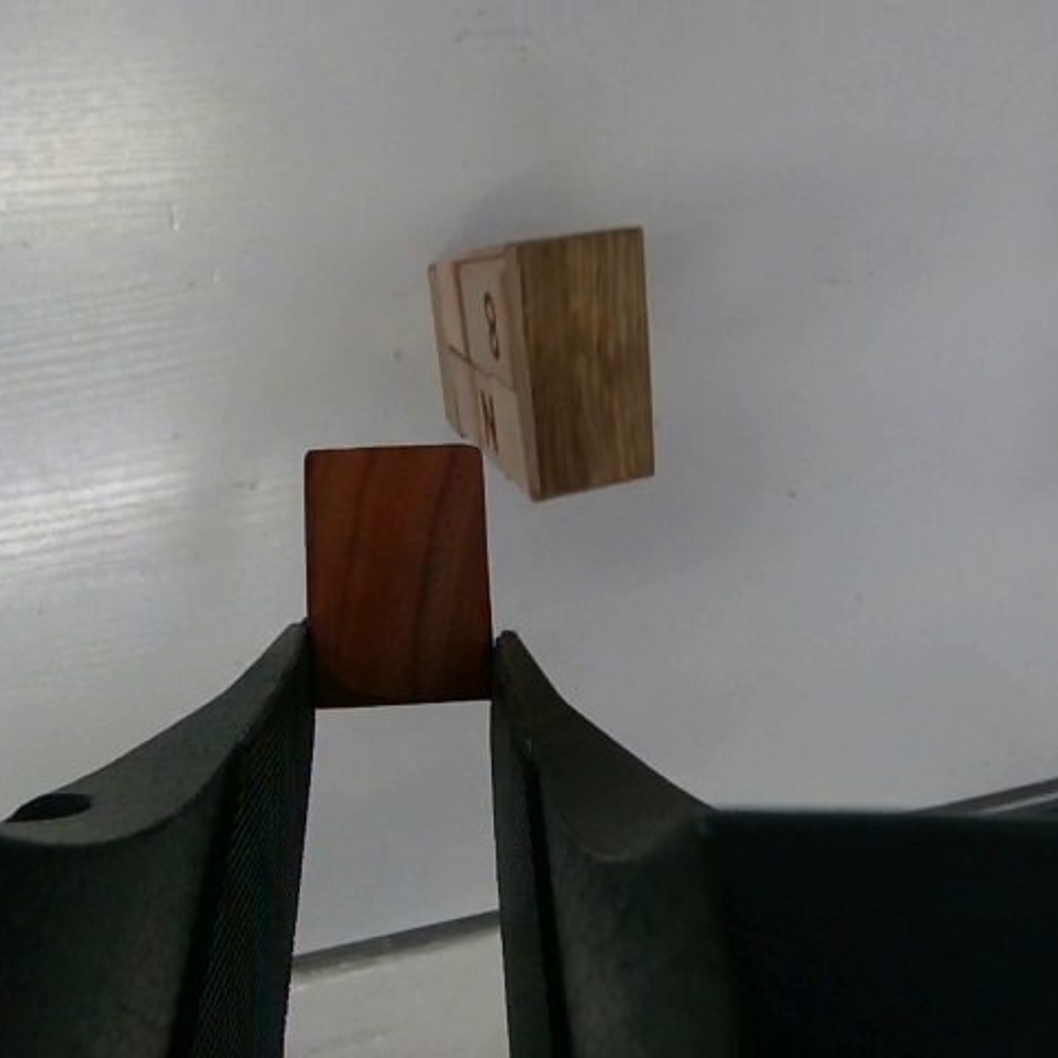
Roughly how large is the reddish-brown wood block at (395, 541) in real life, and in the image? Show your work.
Actual span ≈ 4.5 cm
Edge pixels: (391, 447), (403, 702)
Span in pixels = √((403 - 391)² + (702 - 447)²) = 255 px
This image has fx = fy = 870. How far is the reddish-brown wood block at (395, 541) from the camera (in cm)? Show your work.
Distance from the camera = focal length × actual span / span in pixels = 870 × 4.5 / 255 = 15.4 cm
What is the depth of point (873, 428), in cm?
37.1
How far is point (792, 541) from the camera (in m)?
0.384
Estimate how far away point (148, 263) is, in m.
0.301
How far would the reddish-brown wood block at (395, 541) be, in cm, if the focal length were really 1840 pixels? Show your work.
Distance from the camera = focal length × actual span / span in pixels = 1840 × 4.5 / 255 = 32.5 cm
